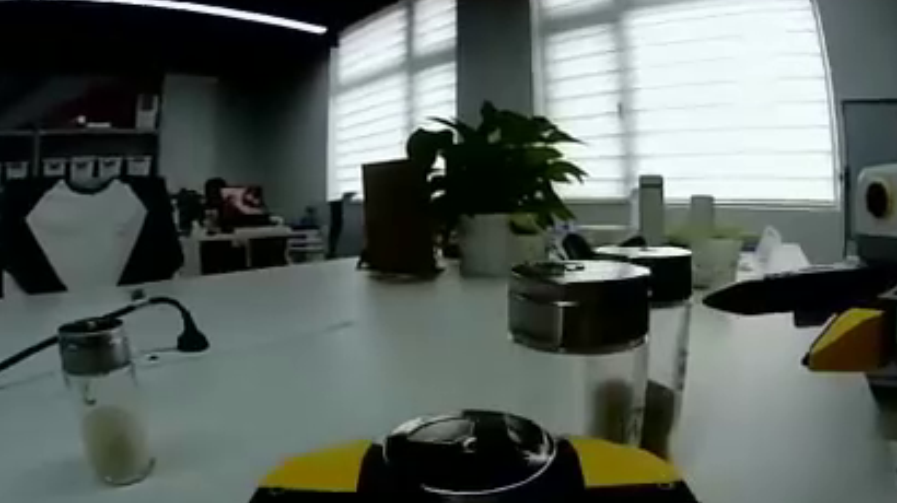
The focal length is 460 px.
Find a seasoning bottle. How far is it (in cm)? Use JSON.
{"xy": [97, 361], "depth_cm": 17.3}
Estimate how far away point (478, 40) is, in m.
2.94
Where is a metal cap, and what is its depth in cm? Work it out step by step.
Pixel: (569, 307)
Edges: (508, 307), (648, 307)
Size in pixels = 648 − 508 = 140 px
Real size ≈ 5.0 cm
Distance = focal length × real size ÷ size in pixels = 460 × 5.0 ÷ 140 = 16.4 cm
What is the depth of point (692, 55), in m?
2.09
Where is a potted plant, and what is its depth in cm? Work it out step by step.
Pixel: (495, 202)
Edges: (433, 212), (563, 159)
Size in pixels = √((563 − 433)² + (212 − 159)²) = 140 px
Real size ≈ 29.4 cm
Distance = focal length × real size ÷ size in pixels = 460 × 29.4 ÷ 140 = 96.6 cm
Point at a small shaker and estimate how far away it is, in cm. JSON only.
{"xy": [471, 477], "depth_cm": 9.3}
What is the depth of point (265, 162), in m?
4.86
